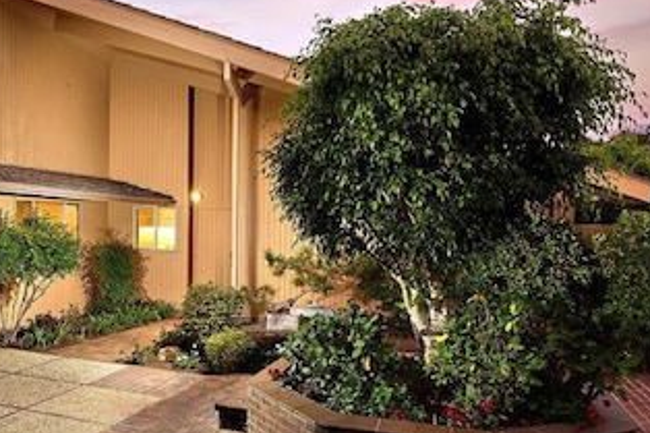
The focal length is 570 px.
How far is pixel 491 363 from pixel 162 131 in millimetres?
9892

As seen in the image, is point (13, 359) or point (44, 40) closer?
point (13, 359)

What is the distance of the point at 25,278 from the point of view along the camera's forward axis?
8378 mm

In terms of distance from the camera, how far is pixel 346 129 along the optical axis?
4.41 metres

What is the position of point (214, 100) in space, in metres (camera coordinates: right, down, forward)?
(-2.44, -2.49, 12.21)

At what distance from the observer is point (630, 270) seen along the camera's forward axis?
721 centimetres

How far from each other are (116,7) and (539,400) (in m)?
8.74

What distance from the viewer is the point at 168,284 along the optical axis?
1213 cm

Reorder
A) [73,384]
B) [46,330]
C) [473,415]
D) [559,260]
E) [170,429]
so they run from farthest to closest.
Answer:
[46,330]
[559,260]
[73,384]
[170,429]
[473,415]

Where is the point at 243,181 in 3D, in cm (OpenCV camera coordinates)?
(-170, -70, 1146)

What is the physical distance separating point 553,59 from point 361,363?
8.78ft

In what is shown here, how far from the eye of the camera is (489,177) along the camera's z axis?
466 centimetres

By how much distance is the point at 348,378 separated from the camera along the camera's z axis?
14.8ft

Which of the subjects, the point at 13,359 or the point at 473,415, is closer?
the point at 473,415

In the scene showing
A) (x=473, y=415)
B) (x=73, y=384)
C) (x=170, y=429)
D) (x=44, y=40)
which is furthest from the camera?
(x=44, y=40)

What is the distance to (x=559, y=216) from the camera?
301 inches

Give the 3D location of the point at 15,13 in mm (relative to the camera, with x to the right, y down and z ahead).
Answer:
(-6030, -3992, 10321)

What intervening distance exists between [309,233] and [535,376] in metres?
2.08

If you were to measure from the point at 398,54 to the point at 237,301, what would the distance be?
684 cm

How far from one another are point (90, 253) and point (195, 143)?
331 centimetres

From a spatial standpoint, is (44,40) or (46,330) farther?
(44,40)

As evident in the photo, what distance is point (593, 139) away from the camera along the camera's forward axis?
5.45 m

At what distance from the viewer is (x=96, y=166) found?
12.4 meters
